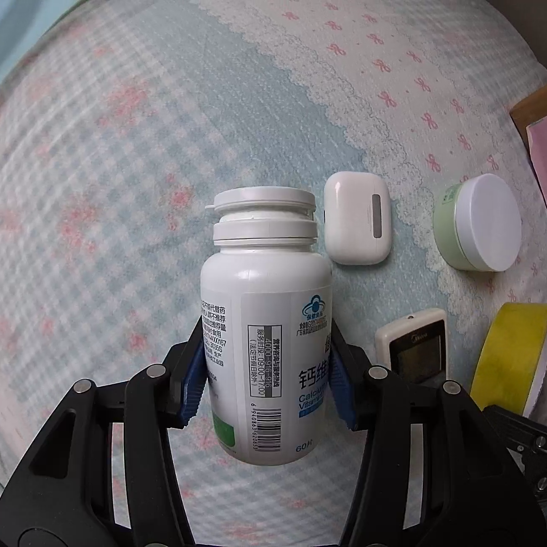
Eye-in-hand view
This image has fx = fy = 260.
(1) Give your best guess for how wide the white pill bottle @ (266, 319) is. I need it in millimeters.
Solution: 44 millimeters
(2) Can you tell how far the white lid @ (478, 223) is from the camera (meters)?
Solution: 0.124 meters
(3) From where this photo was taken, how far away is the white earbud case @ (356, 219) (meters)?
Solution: 0.146 meters
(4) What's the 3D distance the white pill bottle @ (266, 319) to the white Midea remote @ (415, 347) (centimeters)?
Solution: 13.0 centimeters
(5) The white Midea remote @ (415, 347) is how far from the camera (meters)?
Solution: 0.147 meters
